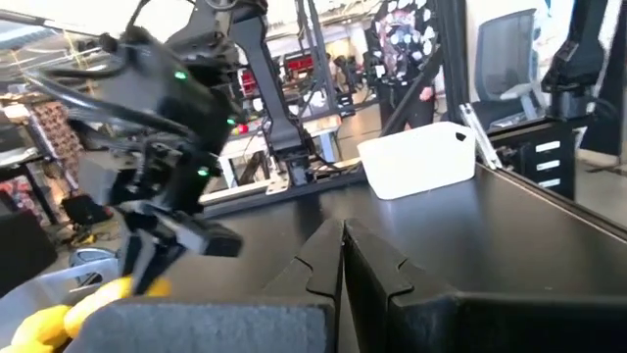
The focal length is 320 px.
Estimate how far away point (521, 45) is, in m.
2.237
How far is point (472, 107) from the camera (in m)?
0.642
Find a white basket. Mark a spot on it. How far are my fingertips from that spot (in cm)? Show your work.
Where the fingertips would meet: at (344, 234), depth ≈ 11.0 cm
White basket: at (421, 162), depth ≈ 54.5 cm
Ahead = object depth − fingertip depth = 54.5 − 11.0 = 43.5 cm
Right of the fingertips ≈ 17.2 cm
Down from the fingertips ≈ -4.8 cm
Straight-line distance = √(ahead² + right² + down²) = √(43.5² + 17.2² + (-4.8)²) = 47.0 cm
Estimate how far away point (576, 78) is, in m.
0.638
